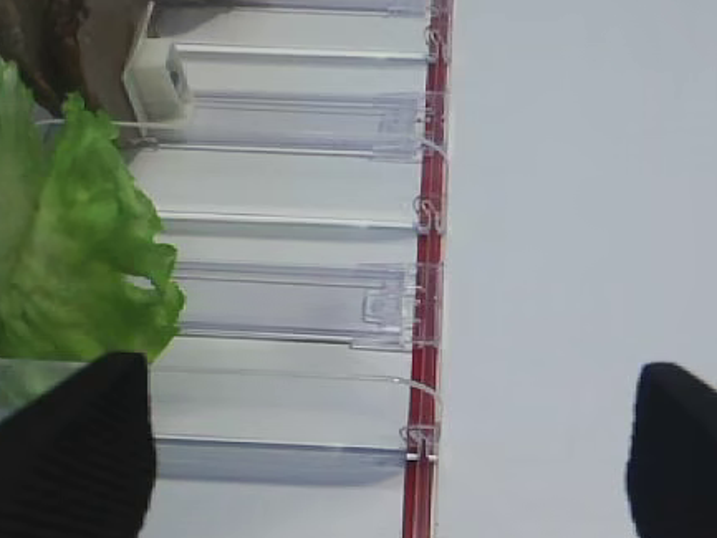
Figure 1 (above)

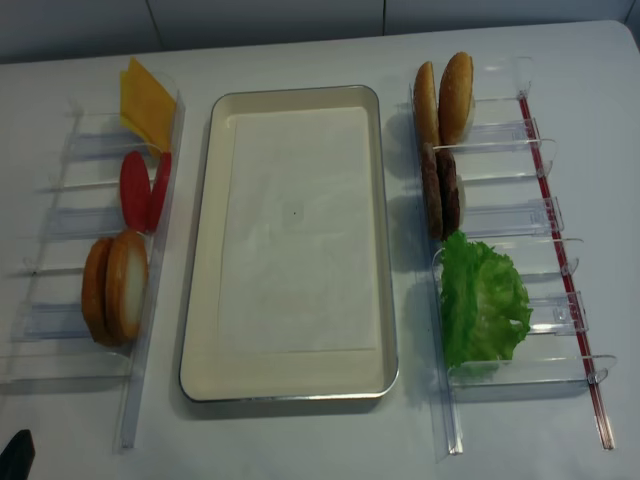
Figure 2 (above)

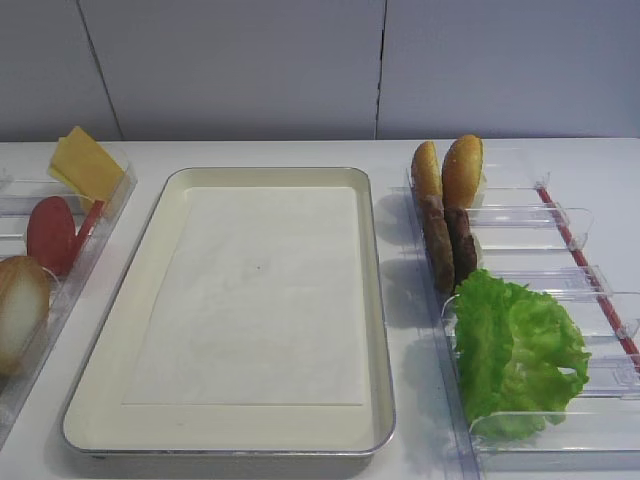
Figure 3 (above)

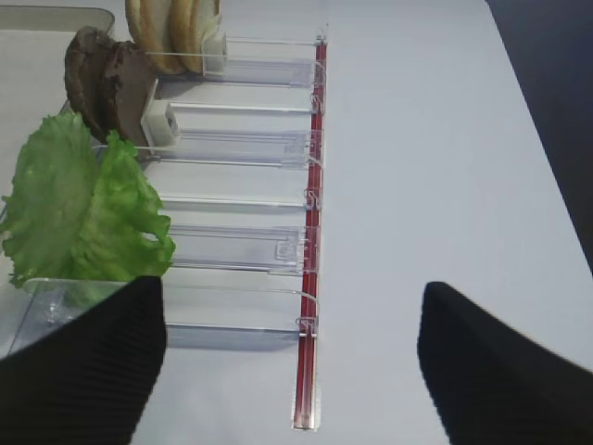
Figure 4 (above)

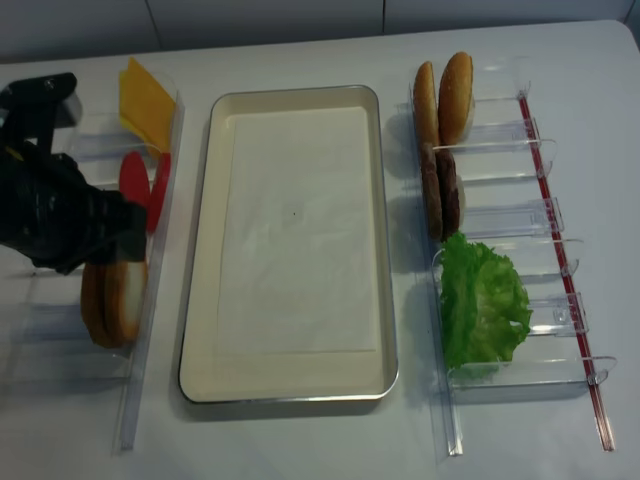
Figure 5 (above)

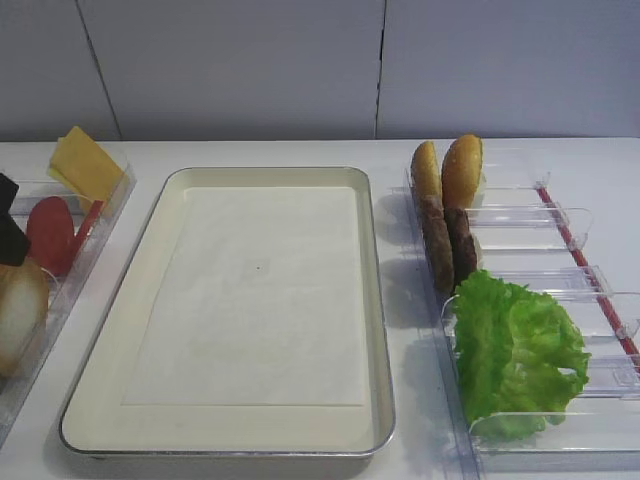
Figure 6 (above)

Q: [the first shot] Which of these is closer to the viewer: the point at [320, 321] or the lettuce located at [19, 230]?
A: The lettuce located at [19, 230] is in front.
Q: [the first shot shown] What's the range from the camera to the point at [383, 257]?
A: About 13.6 in.
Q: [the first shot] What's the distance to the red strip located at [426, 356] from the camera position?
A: Roughly 12.4 in from the viewpoint.
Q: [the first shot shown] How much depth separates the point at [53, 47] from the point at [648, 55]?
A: Just about 3.4 in.
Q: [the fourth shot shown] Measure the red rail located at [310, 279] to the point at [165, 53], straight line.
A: About 9.5 in apart.
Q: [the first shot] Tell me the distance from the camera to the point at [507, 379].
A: 12.3 in from the camera.
